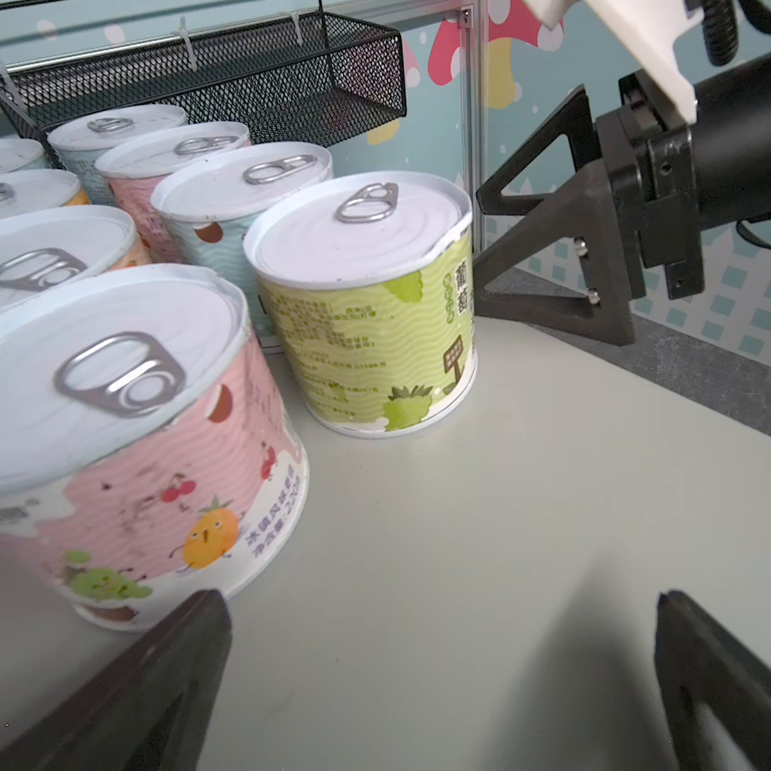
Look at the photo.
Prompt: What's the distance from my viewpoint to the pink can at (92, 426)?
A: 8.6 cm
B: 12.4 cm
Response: A

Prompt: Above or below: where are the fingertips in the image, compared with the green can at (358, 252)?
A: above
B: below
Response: B

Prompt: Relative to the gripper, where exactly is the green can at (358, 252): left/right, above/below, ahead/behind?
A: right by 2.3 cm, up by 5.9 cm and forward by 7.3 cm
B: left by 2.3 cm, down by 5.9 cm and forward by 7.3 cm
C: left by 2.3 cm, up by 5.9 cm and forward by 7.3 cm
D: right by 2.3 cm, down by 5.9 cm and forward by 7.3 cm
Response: C

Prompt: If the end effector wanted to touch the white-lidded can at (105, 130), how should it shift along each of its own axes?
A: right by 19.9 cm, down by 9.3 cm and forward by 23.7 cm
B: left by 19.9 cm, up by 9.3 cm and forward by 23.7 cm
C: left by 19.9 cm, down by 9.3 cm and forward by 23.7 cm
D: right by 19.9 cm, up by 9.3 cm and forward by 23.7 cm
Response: B

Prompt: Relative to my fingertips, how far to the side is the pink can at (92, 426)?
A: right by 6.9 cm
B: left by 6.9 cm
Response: B

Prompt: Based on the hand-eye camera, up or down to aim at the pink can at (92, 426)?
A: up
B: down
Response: A

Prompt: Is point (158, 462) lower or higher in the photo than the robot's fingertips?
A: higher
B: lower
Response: A

